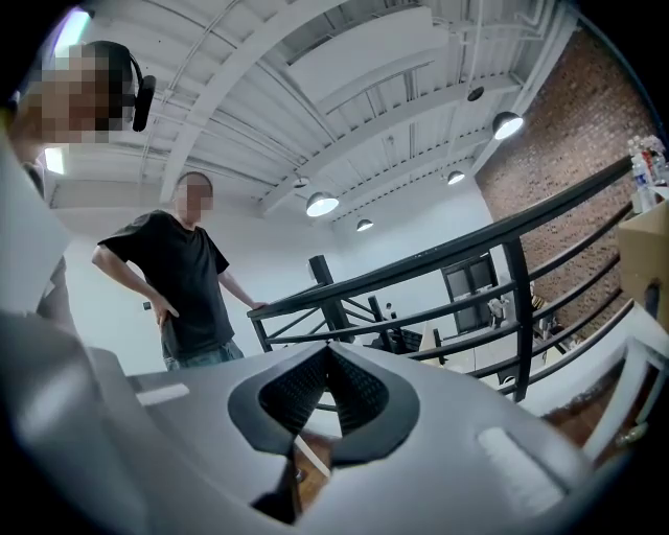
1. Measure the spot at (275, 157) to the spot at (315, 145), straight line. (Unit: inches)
The real-world distance between the spot at (275, 157) and the spot at (315, 145) is approximately 26.3 inches.
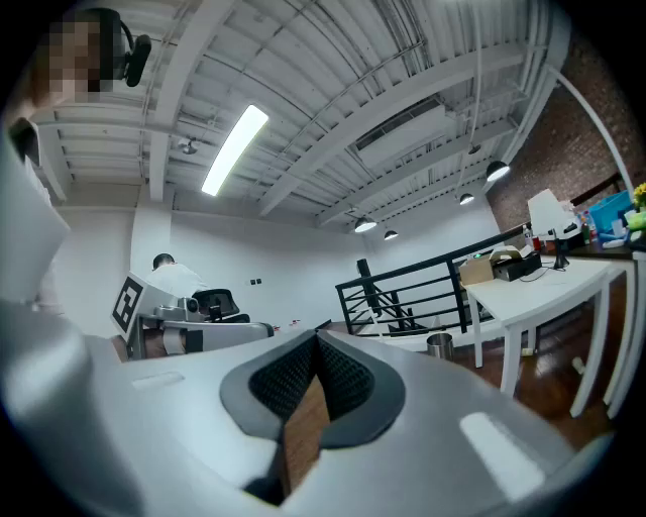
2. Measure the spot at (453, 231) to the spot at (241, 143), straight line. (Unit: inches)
The real-world distance between the spot at (453, 231) and the spot at (241, 143) is approximately 276.8 inches.
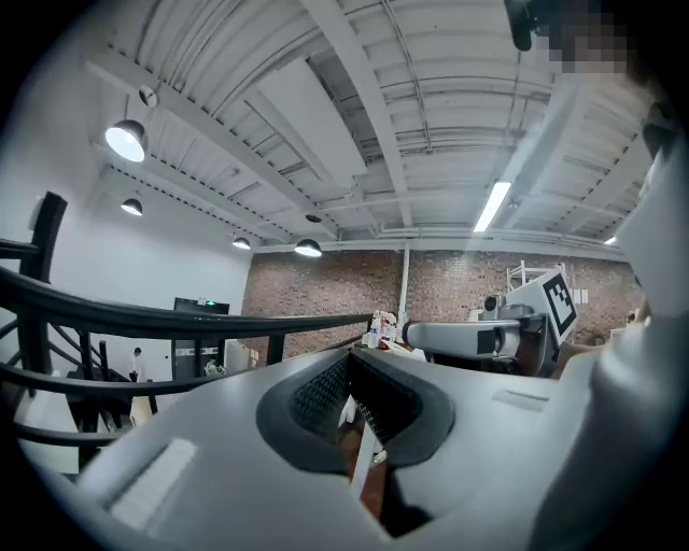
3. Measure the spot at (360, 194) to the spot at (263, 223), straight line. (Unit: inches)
The real-world distance between the spot at (360, 194) and the spot at (263, 223) is approximately 106.3 inches.
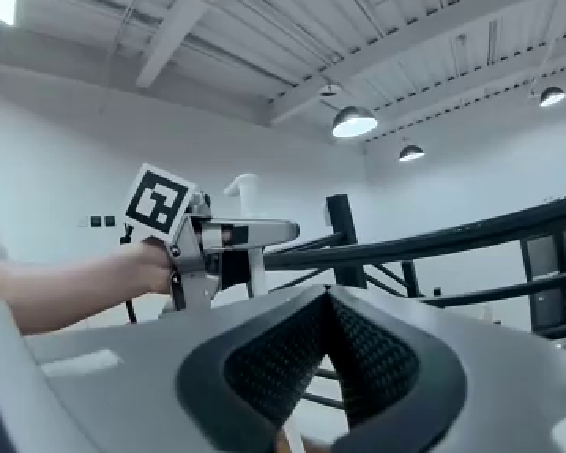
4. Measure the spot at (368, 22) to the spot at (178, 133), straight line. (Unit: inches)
The real-world distance between the spot at (368, 22) and the spot at (178, 133) is approximately 95.5 inches.
